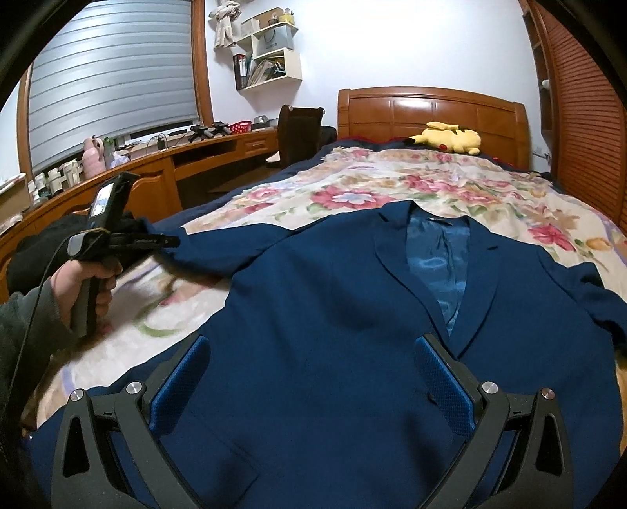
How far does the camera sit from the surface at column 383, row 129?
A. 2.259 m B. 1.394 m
B.
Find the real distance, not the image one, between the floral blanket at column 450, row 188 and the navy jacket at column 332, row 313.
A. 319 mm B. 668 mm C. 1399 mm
B.
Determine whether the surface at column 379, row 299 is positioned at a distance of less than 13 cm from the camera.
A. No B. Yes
A.
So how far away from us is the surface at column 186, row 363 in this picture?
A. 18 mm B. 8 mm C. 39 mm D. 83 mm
D.
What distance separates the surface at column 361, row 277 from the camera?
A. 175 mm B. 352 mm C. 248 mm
C.
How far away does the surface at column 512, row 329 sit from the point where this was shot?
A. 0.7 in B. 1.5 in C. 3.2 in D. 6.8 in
D.
